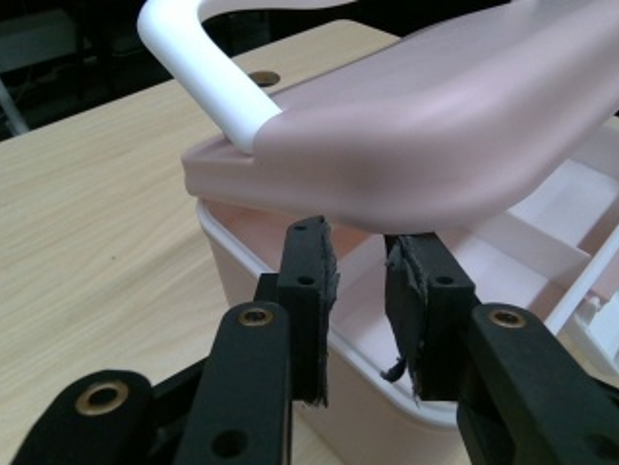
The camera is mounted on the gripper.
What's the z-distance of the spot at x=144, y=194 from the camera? 404 mm
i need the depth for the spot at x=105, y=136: 476 mm
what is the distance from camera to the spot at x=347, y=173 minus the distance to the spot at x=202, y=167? -81 mm
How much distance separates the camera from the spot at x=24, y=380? 277 mm
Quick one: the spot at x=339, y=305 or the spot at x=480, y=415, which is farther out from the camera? The spot at x=339, y=305
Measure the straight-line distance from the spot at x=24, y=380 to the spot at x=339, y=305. 226 mm
